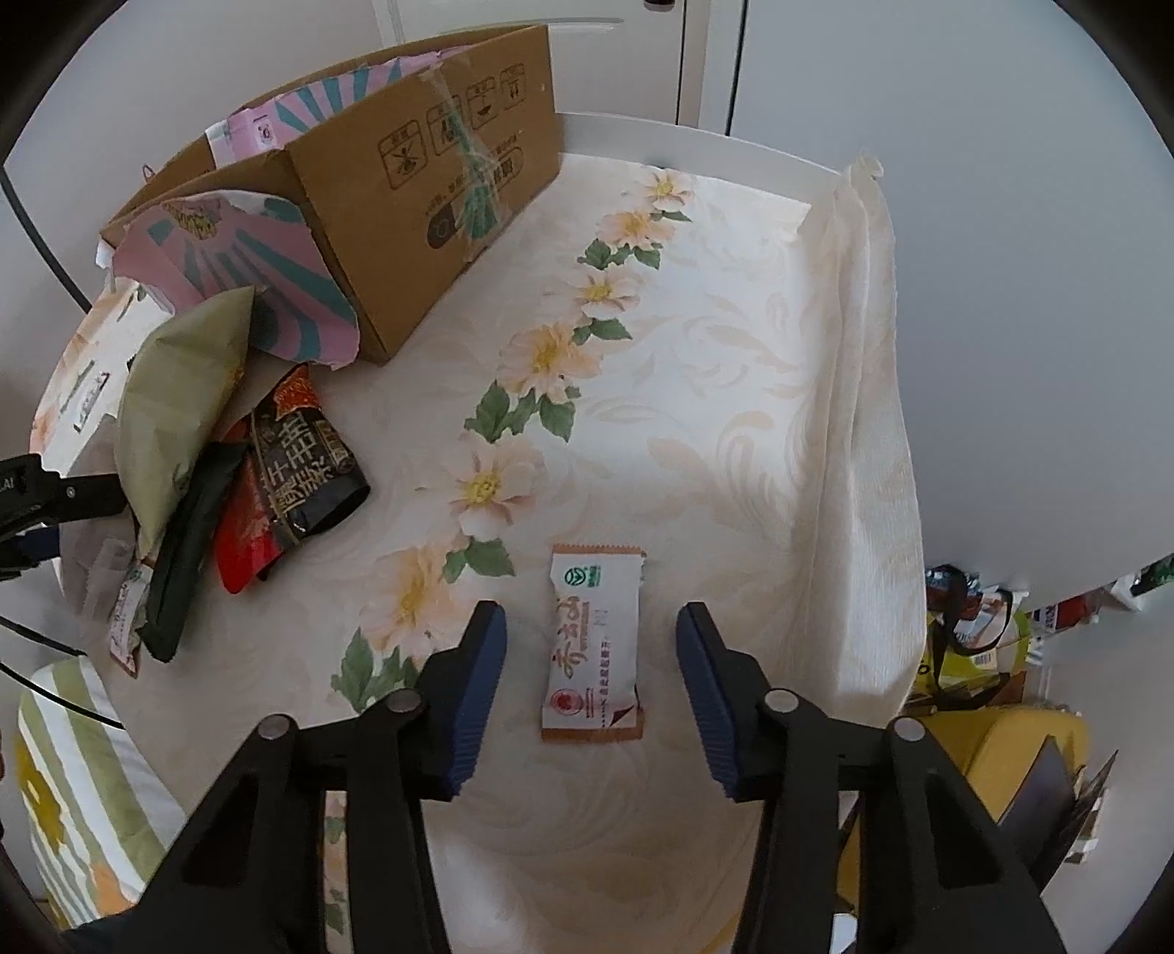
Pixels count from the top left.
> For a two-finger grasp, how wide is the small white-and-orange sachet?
23 mm.
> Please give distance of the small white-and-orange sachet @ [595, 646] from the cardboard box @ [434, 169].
175 mm.
